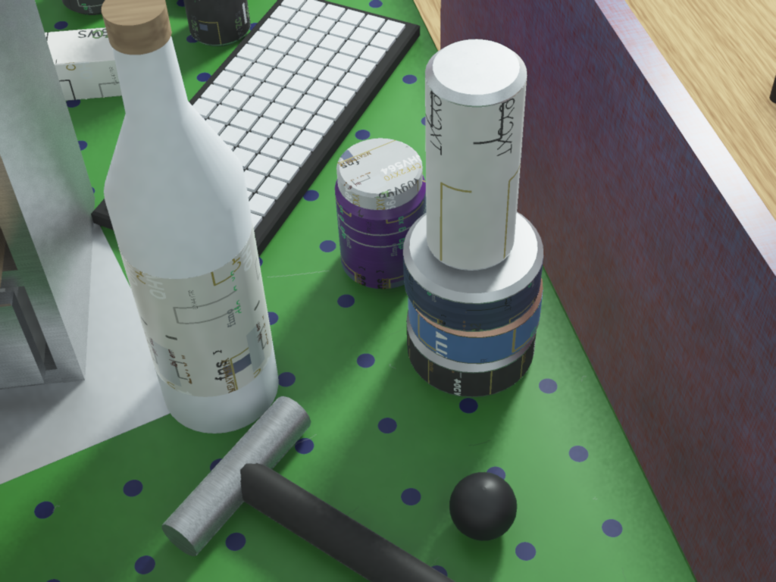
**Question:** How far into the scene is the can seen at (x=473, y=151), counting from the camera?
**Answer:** About 0.629 m.

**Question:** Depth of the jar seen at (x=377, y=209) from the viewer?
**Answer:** About 0.774 m.

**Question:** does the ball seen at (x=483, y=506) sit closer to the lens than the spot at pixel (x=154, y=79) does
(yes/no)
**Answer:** No.

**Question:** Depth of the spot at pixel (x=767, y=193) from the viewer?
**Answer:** About 1.751 m.

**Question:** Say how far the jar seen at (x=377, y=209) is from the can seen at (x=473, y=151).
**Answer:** About 0.155 m.

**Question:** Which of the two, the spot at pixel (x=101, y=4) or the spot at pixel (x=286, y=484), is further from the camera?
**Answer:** The spot at pixel (x=101, y=4).

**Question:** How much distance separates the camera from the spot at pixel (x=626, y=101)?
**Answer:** About 0.832 m.

